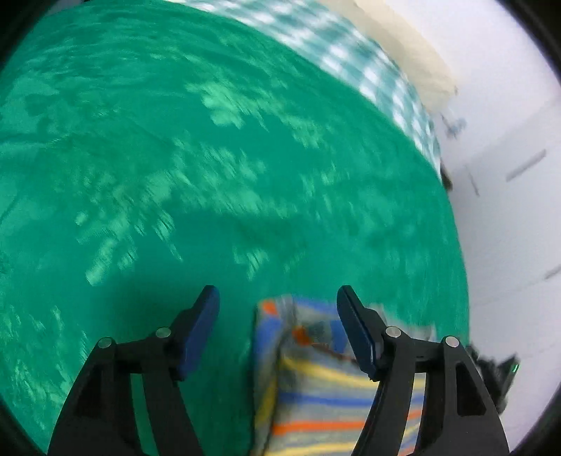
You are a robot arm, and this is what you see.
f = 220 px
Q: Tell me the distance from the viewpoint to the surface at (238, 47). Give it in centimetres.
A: The depth is 34.1 centimetres.
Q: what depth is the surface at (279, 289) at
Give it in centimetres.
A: It's roughly 18.2 centimetres from the lens.
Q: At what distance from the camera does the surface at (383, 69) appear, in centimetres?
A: Maybe 73.7 centimetres.
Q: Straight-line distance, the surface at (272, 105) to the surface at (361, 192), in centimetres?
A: Estimated: 19.4 centimetres.
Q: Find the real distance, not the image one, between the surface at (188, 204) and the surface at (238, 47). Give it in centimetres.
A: Roughly 41.8 centimetres.
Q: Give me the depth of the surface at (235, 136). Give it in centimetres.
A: The camera is 22.6 centimetres from the surface at (235, 136).
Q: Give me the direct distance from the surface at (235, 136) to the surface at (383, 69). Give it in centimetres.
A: Estimated: 101.7 centimetres.
